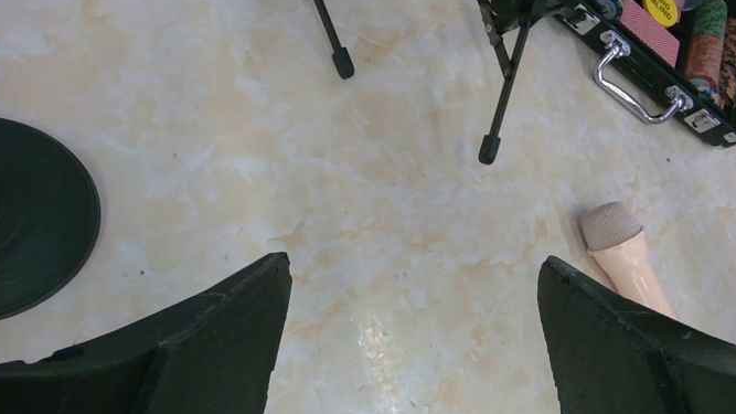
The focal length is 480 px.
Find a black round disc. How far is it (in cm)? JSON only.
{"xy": [10, 255], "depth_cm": 23.8}
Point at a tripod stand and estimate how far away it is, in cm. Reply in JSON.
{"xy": [523, 2], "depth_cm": 31.8}
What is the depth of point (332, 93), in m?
0.36
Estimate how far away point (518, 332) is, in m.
0.38
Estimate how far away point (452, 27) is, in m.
0.43
